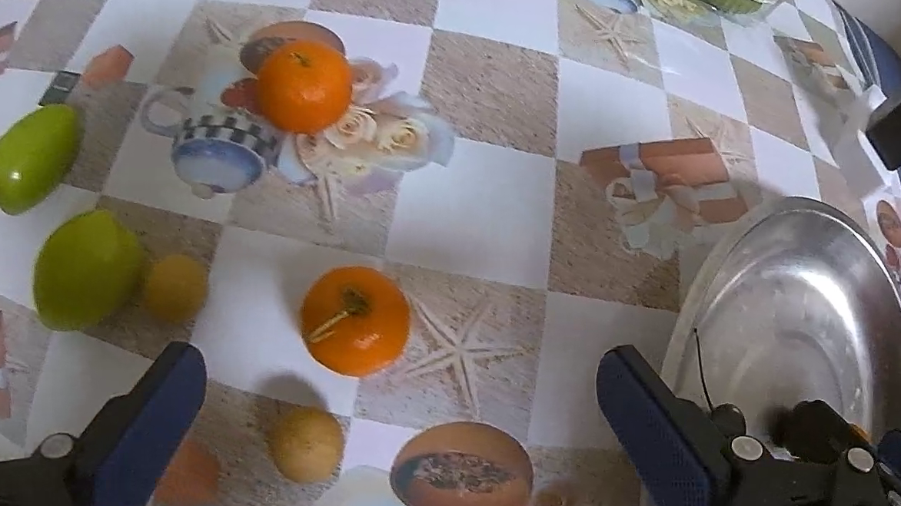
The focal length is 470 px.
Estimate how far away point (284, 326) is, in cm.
16.7
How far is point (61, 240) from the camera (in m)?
0.14
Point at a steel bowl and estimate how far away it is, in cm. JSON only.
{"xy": [796, 312], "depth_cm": 17.7}
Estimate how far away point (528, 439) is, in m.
0.16
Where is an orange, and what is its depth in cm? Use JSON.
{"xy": [305, 77], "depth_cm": 17.4}
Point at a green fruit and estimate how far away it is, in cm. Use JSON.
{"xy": [32, 157], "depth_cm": 15.9}
